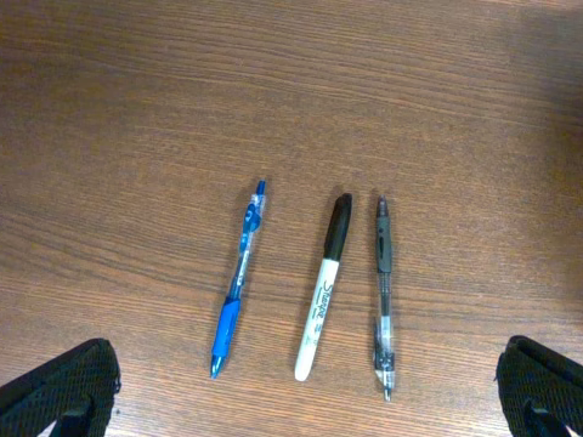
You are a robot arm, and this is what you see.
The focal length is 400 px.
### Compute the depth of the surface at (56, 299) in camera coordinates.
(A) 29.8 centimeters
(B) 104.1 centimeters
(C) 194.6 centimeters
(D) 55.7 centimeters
A

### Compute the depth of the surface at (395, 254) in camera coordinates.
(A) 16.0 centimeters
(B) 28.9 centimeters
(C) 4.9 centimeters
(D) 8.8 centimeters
B

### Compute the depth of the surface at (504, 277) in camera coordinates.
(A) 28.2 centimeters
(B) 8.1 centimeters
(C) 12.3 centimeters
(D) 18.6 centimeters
A

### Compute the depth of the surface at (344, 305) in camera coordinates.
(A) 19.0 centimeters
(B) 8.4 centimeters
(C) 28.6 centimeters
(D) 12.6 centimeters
C

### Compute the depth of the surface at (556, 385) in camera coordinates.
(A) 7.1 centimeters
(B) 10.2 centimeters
A

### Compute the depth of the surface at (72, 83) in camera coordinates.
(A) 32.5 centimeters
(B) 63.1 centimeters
A

